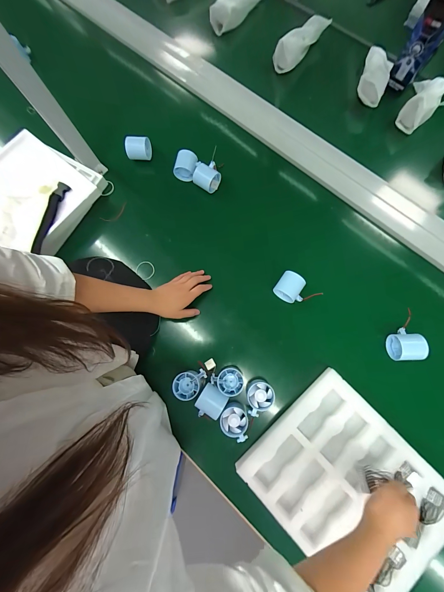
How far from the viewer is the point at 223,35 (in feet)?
2.678

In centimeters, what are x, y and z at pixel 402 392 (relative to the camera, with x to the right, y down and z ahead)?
(110.7, 59.1, 153.3)

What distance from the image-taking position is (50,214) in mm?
576

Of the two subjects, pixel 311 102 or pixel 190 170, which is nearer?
pixel 190 170

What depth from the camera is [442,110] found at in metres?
0.732

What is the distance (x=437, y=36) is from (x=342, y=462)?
0.996 m

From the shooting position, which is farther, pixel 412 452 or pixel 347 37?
pixel 347 37

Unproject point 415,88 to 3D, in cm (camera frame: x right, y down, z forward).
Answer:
(56.2, -60.2, 72.8)

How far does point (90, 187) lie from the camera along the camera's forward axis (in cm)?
59.2

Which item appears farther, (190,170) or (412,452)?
(190,170)

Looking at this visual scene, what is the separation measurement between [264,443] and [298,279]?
353 mm

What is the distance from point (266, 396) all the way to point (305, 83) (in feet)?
3.174

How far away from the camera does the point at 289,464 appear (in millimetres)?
494

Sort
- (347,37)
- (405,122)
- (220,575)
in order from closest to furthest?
(220,575) → (405,122) → (347,37)

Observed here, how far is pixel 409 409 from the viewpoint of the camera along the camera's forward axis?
1488 millimetres

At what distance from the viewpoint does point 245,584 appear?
258 mm

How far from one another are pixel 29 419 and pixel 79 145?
0.613 m

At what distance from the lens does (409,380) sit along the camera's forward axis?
153.7cm

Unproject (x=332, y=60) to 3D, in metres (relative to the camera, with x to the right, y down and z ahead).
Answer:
(0.350, -0.747, 0.794)

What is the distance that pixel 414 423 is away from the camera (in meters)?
1.425

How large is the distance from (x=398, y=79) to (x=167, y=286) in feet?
2.823

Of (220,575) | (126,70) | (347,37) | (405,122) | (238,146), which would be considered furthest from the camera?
(126,70)

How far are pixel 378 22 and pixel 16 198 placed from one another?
1243 mm
